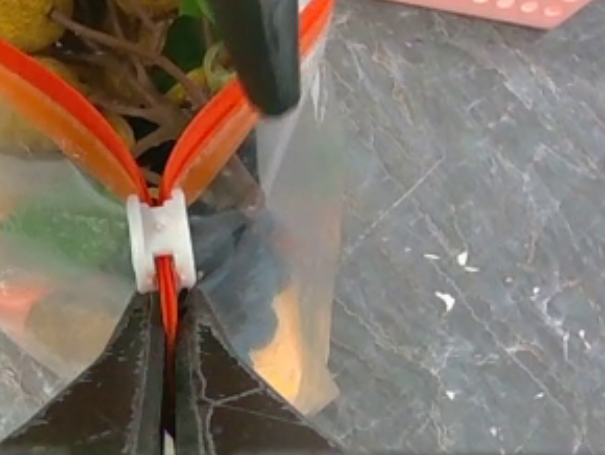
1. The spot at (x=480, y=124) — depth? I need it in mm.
460 mm
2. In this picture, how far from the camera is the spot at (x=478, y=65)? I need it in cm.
47.2 cm
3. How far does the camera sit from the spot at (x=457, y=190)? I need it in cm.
44.1 cm
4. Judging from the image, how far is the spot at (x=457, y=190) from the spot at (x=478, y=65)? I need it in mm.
80 mm
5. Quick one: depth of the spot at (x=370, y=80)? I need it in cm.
44.4 cm
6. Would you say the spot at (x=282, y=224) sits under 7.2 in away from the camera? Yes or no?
no
